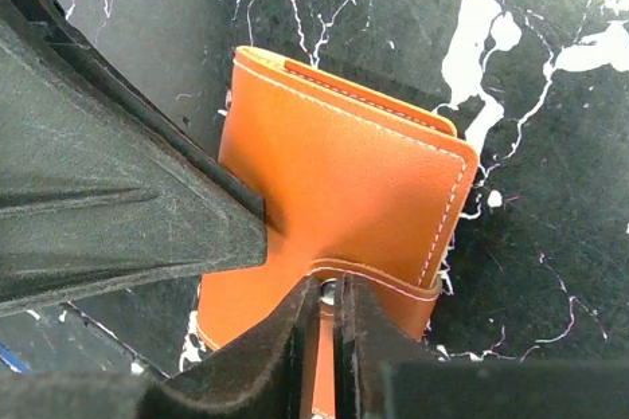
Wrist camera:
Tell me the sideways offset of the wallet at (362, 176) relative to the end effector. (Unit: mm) right 10
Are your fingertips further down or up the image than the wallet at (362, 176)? down
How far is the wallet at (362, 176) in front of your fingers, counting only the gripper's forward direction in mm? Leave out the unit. 18
